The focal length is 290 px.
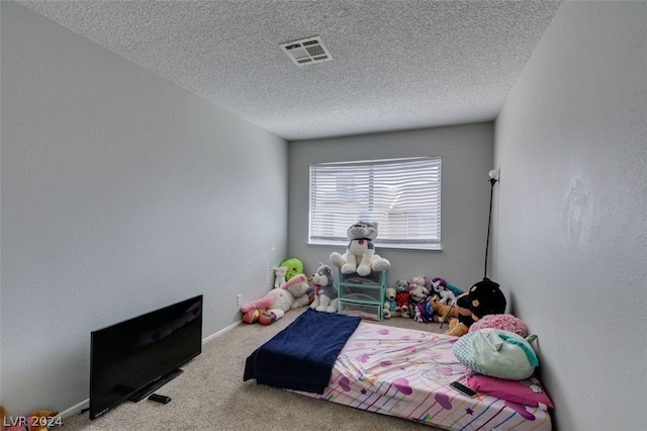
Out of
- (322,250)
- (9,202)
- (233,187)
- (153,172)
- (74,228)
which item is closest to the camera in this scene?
(9,202)

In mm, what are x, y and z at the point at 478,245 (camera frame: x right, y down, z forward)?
(1925, 370, 3594)

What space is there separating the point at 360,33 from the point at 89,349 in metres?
2.70

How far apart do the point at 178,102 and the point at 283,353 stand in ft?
7.50

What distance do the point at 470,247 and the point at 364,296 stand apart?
4.81 feet

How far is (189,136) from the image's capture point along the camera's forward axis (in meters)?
2.69

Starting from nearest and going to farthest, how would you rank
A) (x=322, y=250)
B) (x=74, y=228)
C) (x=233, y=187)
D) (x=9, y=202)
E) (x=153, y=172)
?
(x=9, y=202) → (x=74, y=228) → (x=153, y=172) → (x=233, y=187) → (x=322, y=250)

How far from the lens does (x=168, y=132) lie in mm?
2477

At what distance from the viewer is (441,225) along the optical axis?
3.76 meters

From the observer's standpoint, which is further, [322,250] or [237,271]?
[322,250]

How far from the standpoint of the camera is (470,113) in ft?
10.7

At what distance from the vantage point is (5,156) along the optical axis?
155 centimetres

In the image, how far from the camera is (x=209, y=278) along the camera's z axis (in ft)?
9.67

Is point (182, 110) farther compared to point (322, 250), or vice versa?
point (322, 250)

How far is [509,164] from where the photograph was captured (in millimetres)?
2656

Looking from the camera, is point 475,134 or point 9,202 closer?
point 9,202

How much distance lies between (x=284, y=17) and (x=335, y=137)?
2.61 meters

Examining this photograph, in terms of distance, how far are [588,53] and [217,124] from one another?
2868 mm

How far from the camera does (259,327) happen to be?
3301 millimetres

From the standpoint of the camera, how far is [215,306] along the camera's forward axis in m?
3.03

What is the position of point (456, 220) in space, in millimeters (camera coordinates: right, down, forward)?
(1692, 58, 3688)

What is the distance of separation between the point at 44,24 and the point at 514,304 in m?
3.71

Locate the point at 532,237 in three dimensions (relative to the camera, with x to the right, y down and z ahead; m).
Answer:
(1.36, 0.14, 1.89)
